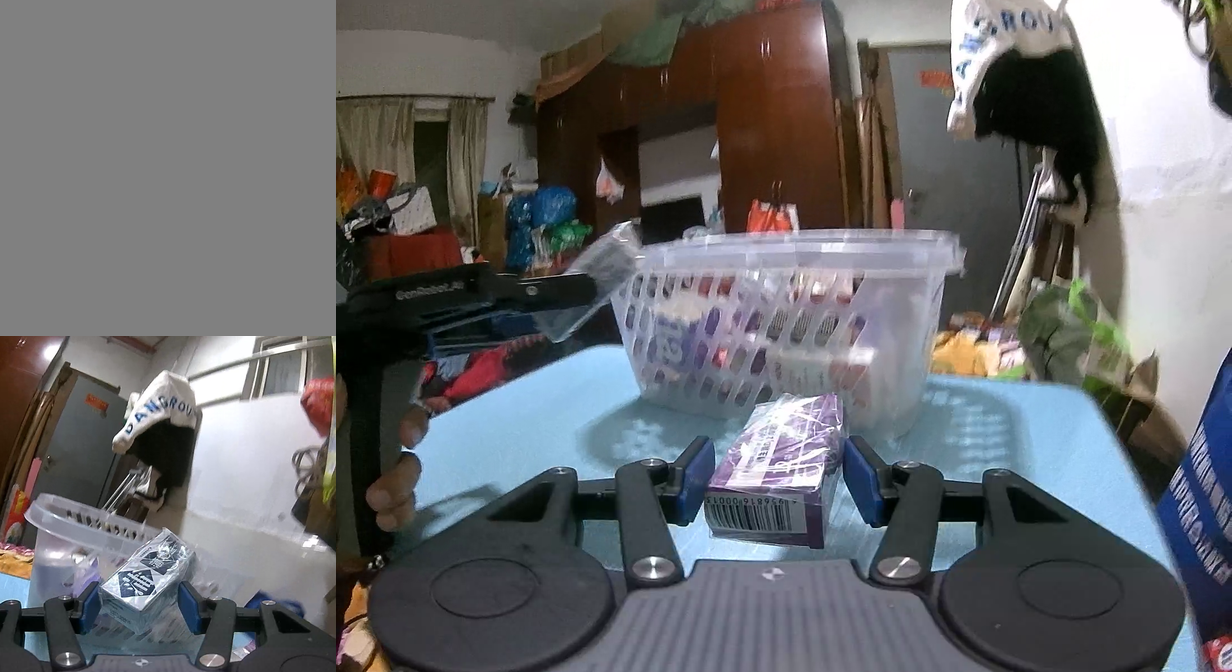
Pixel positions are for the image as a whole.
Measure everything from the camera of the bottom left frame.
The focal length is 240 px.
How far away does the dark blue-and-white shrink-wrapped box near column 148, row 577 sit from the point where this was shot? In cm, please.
13.9 cm
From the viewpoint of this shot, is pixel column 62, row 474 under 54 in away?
no
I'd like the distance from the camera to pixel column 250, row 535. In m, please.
0.948 m
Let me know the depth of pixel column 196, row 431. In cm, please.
150.1 cm
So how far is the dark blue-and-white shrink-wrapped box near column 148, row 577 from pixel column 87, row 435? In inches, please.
103.6 in
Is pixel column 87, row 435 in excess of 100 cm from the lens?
yes
